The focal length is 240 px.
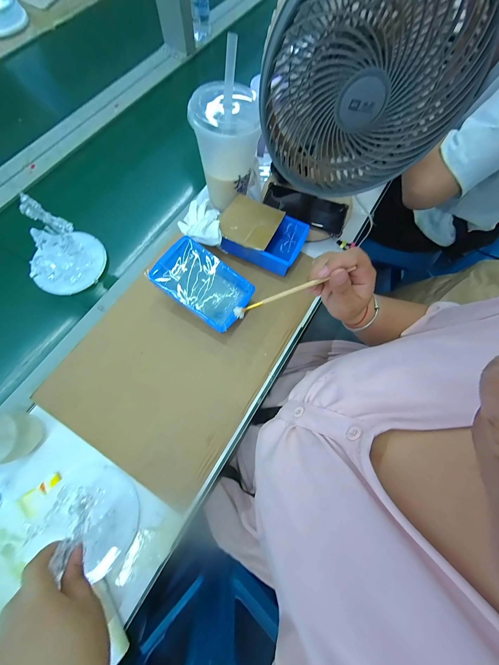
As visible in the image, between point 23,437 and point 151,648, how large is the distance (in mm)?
839

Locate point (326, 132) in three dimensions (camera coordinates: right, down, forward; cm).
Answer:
(9.7, -25.3, 30.2)

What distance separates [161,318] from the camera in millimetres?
427

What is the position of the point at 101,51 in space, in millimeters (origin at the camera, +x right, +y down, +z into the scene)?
(-487, -921, 784)

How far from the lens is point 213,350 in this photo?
415 mm

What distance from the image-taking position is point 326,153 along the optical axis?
0.328 metres

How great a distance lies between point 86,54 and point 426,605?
1.365 meters

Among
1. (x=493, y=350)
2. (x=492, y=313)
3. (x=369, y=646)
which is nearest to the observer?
(x=369, y=646)

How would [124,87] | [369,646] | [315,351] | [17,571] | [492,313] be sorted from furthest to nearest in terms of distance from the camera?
[124,87] → [315,351] → [17,571] → [492,313] → [369,646]

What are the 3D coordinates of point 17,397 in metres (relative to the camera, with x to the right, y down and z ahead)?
(-0.359, 0.101, 0.371)

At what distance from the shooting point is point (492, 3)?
0.202 metres

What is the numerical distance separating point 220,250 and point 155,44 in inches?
39.72

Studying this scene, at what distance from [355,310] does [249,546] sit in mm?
424

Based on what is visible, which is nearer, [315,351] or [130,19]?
[315,351]

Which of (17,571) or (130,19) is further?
(130,19)

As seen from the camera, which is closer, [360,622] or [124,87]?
[360,622]

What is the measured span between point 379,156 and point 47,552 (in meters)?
0.575

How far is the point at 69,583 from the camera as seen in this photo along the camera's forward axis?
20.8cm

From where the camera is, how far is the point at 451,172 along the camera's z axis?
0.395 metres

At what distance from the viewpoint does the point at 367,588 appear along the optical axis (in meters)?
0.157

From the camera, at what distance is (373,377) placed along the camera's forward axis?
25.6 cm

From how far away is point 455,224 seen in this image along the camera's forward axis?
66.5cm

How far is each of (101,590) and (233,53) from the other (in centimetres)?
71.3
